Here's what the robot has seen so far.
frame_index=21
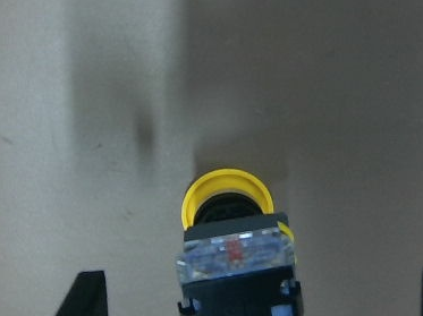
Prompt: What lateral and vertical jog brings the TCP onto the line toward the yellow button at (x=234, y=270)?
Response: left: 0.8 cm; up: 0.5 cm

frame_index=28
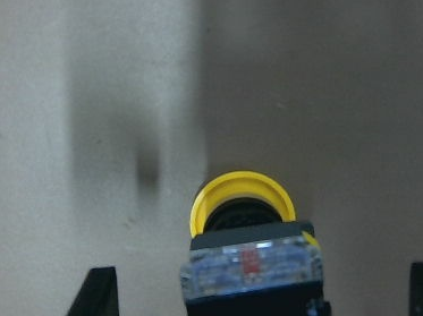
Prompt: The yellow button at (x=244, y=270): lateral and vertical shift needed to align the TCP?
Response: left: 0.6 cm; up: 1.5 cm

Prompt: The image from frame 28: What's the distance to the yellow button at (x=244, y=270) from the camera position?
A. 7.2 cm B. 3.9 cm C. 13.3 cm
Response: C

